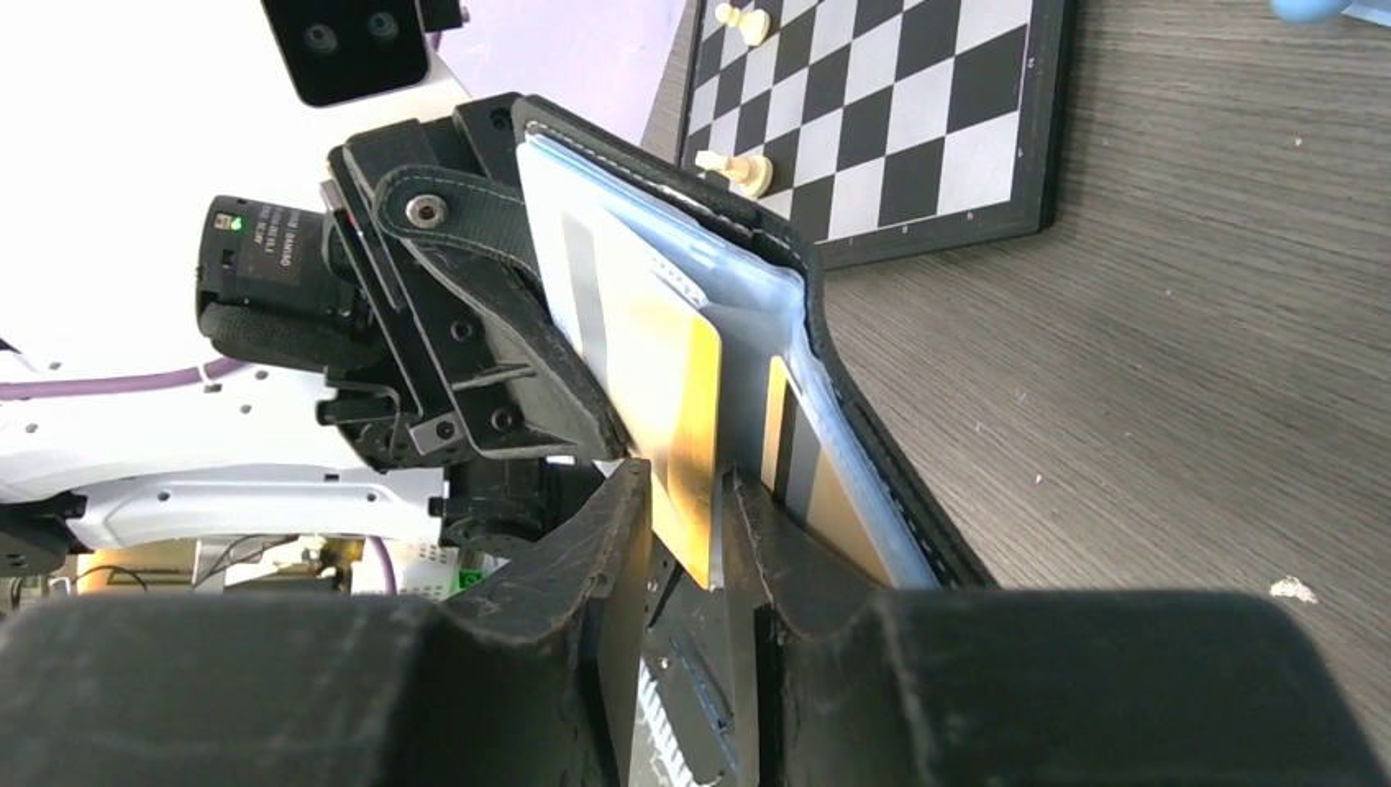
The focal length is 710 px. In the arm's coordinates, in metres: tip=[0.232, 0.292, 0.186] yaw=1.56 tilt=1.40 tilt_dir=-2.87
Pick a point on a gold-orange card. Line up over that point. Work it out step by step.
Gold-orange card: at (681, 410)
Where the gripper would land: (685, 476)
Gap right in the image ≈ 0.015 m
Gap up in the image ≈ 0.008 m
Image right, in the arm's axes = (cos(yaw), sin(yaw)) = (cos(1.56), sin(1.56)) = (0.011, 1.000)
Image up, in the arm's axes = (-sin(yaw), cos(yaw)) = (-1.000, 0.011)
Move = gap right · image right + gap up · image up = 0.015 · (0.011, 1.000) + 0.008 · (-1.000, 0.011) = (-0.008, 0.015) m
New position = tip + move = (0.232, 0.292) + (-0.008, 0.015) = (0.224, 0.307) m
Distance to move = √((-0.008)² + 0.015²) = 0.017 m
Lined up before the move (within 0.02 m)? 0.017 < 0.02, so yes
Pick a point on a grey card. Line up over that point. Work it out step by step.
Grey card: at (566, 279)
Where the gripper would land: (685, 476)
Gap right in the image ≈ -0.002 m
Gap up in the image ≈ 0.040 m
Image right, in the arm's axes = (cos(yaw), sin(yaw)) = (cos(1.56), sin(1.56)) = (0.011, 1.000)
Image up, in the arm's axes = (-sin(yaw), cos(yaw)) = (-1.000, 0.011)
Move = gap right · image right + gap up · image up = -0.002 · (0.011, 1.000) + 0.040 · (-1.000, 0.011) = (-0.040, -0.002) m
New position = tip + move = (0.232, 0.292) + (-0.040, -0.002) = (0.192, 0.290) m
Distance to move = √((-0.040)² + (-0.002)²) = 0.040 m
Lined up before the move (within 0.02 m)? 0.040 ≥ 0.02, so no
